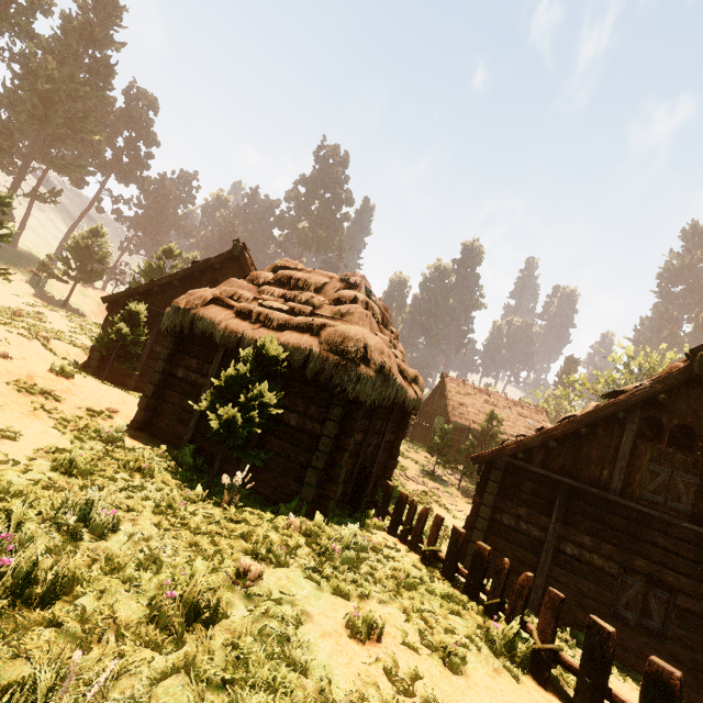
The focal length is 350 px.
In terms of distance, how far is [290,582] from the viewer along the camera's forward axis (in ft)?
15.1

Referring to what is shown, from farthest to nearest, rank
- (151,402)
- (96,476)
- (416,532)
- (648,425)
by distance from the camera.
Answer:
(648,425)
(151,402)
(416,532)
(96,476)

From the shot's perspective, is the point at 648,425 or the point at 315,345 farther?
the point at 648,425

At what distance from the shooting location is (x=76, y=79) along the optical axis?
39.3 metres

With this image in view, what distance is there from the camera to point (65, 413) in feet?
28.2

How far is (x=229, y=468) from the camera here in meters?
8.93

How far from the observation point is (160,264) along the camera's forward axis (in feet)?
96.9

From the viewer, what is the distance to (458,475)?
29953 millimetres

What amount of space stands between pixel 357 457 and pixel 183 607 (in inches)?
257

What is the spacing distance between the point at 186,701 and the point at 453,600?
427 centimetres

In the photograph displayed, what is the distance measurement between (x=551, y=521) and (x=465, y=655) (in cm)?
691

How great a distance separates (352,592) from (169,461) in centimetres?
558

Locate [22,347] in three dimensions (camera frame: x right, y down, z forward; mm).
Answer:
(-10763, -126, 11500)

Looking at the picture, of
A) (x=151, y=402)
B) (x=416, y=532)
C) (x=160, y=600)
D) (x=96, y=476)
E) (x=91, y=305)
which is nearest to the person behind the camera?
(x=160, y=600)

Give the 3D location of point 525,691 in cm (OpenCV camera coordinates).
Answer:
(208, 405, 419)

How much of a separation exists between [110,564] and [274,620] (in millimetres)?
1899

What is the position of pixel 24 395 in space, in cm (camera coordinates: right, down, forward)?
(-784, 107, 844)

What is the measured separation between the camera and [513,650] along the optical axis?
15.6 ft

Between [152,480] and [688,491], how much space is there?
12501 mm

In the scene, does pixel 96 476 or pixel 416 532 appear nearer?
pixel 96 476

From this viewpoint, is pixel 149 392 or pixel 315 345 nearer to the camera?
pixel 315 345

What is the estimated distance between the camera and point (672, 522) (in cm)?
848

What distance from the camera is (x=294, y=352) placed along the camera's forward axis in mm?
8219
